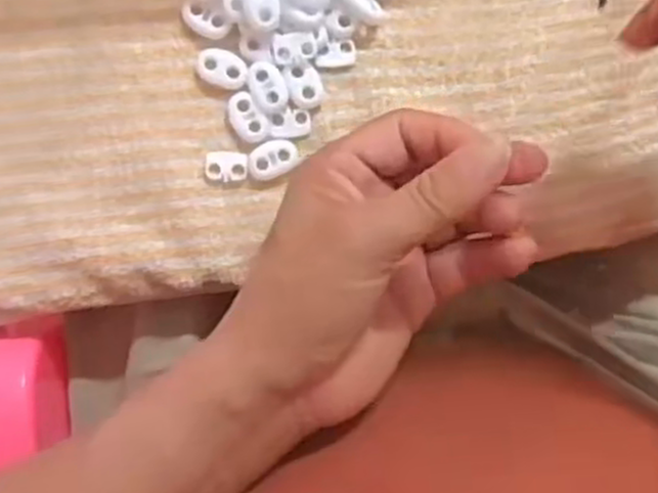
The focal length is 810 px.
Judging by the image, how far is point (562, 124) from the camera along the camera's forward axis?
1.198 feet

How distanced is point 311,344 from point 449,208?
6.7 centimetres

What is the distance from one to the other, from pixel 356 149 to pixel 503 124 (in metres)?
0.086

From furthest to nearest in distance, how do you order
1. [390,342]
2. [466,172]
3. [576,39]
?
[576,39]
[390,342]
[466,172]

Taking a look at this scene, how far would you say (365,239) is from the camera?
273 millimetres

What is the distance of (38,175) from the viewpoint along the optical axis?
34.3cm

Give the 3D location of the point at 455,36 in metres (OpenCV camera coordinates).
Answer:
(0.057, -0.095, 0.364)

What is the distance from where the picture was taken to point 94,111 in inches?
13.66

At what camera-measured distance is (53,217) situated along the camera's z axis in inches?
13.44

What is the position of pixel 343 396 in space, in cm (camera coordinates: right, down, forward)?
(0.6, 5.8, 31.3)

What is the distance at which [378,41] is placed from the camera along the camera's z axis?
36.1cm

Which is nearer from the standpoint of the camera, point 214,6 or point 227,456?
point 227,456

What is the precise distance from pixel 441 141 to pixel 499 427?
0.122m

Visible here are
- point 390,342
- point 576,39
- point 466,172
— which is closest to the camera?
point 466,172

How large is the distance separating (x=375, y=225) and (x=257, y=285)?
5.1 centimetres

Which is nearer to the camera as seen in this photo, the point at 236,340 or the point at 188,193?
the point at 236,340

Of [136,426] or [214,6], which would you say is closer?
[136,426]

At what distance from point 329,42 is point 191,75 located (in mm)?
62

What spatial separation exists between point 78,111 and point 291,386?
156mm

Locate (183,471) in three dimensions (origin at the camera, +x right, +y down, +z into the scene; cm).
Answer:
(-5.3, 8.2, 29.6)

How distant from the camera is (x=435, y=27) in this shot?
36.4 cm

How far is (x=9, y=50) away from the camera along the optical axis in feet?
1.134

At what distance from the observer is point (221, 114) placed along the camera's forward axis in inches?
13.93
